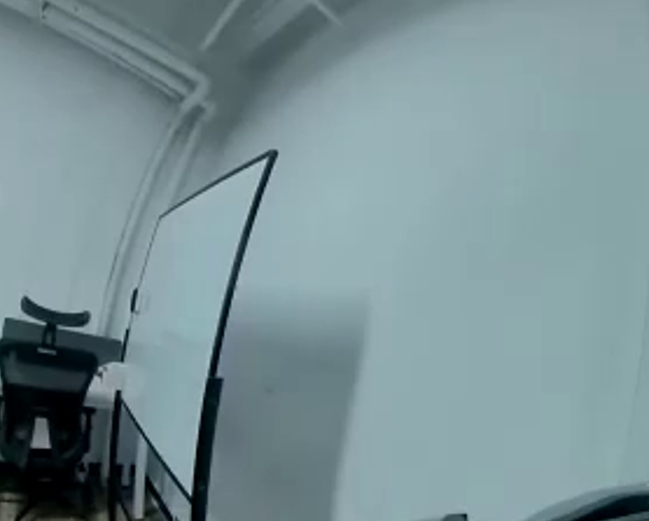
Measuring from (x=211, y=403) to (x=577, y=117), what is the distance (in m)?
1.17

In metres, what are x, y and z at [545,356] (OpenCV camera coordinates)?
(0.455, 0.191, 0.622)

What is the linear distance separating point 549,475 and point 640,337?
347 mm

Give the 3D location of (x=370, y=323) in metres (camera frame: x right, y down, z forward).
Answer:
(0.133, 0.190, 1.083)

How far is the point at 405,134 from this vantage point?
1.31m

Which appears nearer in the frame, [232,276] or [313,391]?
[232,276]

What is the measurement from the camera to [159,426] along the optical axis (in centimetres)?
110.7

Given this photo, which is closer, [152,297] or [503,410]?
[503,410]

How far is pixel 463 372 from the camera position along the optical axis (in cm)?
76.9

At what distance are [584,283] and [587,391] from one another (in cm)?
23.8

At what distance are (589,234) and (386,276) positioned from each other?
60.9 centimetres

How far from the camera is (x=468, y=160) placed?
3.334 feet

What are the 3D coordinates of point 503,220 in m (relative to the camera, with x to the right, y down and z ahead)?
(0.442, -0.120, 0.839)

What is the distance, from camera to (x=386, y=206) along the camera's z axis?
1.22 metres

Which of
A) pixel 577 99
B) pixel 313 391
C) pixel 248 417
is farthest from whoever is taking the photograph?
pixel 248 417

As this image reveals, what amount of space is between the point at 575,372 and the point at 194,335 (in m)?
0.97

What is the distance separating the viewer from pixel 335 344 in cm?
117.7

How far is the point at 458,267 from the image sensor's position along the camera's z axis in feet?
2.94

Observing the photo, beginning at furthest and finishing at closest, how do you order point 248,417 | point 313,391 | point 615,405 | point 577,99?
point 248,417 > point 313,391 > point 577,99 > point 615,405

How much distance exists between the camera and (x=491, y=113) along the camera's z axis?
3.340 feet

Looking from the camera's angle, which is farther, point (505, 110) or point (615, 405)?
point (505, 110)

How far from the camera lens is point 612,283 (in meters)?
0.56

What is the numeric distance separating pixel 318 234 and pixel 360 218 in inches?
9.21
